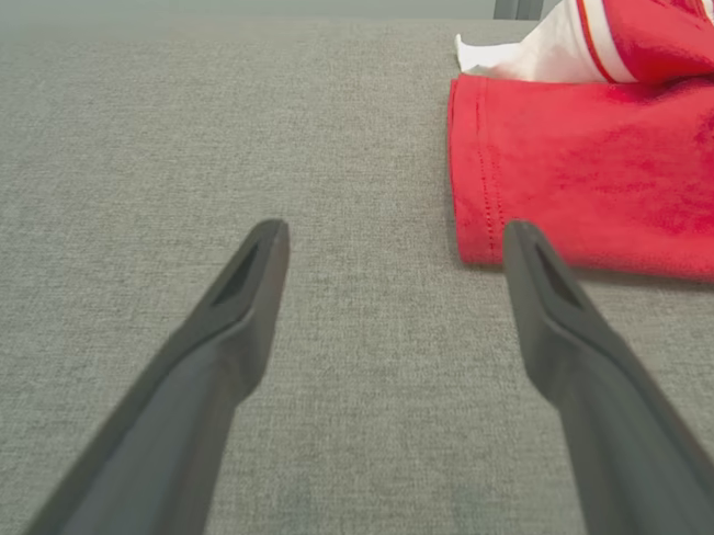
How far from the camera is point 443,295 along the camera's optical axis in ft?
0.662

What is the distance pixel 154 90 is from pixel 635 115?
0.850 feet

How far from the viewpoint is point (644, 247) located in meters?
0.197

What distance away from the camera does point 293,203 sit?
0.774ft

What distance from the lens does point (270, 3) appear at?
2.287 feet

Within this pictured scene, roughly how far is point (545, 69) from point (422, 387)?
189 millimetres

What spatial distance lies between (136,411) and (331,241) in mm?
154

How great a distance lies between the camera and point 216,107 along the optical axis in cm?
29.3

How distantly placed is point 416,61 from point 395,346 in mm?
215

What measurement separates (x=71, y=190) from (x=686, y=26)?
30.4 cm

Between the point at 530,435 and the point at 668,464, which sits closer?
the point at 668,464

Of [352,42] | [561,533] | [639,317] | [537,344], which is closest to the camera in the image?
[537,344]

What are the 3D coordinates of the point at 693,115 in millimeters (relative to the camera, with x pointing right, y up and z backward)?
(140, 63, -208)

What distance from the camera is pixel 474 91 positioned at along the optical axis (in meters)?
0.269

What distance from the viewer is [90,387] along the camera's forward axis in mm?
183

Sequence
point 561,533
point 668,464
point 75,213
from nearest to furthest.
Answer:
point 668,464 < point 561,533 < point 75,213

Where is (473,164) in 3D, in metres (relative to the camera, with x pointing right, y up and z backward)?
(0.049, 0.043, -0.216)

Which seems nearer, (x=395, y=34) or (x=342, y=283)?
(x=342, y=283)

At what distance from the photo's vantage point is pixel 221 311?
0.273 feet

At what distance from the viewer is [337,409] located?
176mm

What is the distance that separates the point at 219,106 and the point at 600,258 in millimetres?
212

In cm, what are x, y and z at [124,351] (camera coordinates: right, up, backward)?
(-7.9, -2.8, -19.1)

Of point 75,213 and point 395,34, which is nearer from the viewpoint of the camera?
point 75,213
